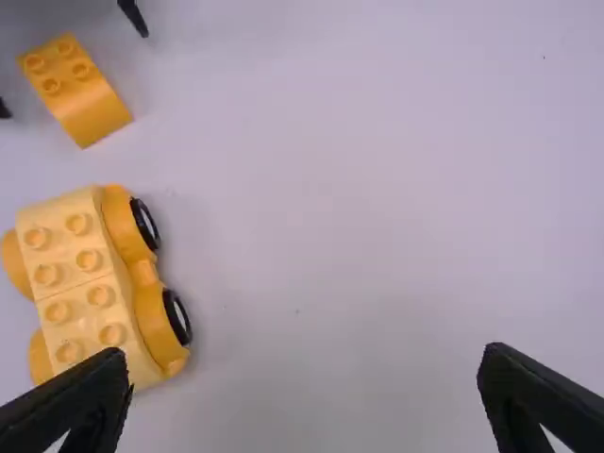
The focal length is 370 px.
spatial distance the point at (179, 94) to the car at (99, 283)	12.3 cm
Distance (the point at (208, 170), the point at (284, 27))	10.8 cm
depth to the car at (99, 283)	14.9 cm
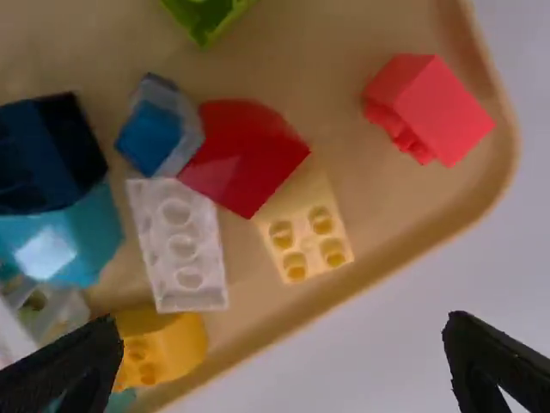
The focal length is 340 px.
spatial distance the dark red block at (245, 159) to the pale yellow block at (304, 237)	4.7 cm
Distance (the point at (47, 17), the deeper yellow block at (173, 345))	14.2 cm
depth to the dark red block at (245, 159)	10.8 cm
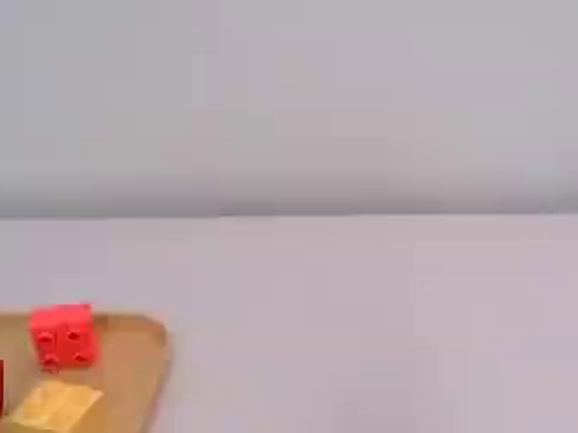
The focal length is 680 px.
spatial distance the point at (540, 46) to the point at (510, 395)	29.3 cm
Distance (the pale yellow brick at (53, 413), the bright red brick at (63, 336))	6.1 cm
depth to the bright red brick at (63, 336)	40.0 cm
